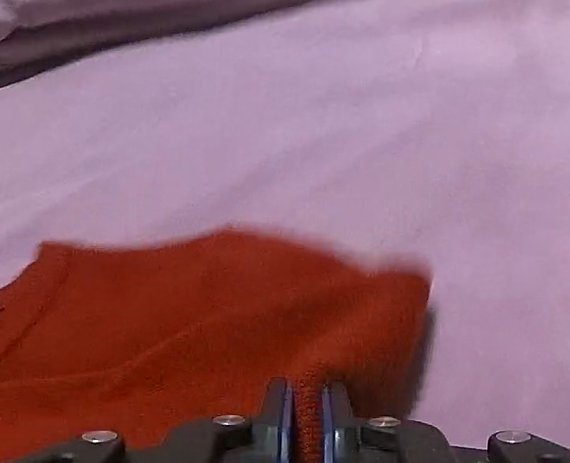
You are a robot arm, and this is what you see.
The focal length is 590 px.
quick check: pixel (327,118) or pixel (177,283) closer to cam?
pixel (177,283)
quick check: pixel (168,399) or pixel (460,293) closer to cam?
pixel (168,399)
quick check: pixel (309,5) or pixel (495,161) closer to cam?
pixel (495,161)
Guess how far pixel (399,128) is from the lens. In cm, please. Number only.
34.4
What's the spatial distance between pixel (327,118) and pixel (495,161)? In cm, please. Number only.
12.3
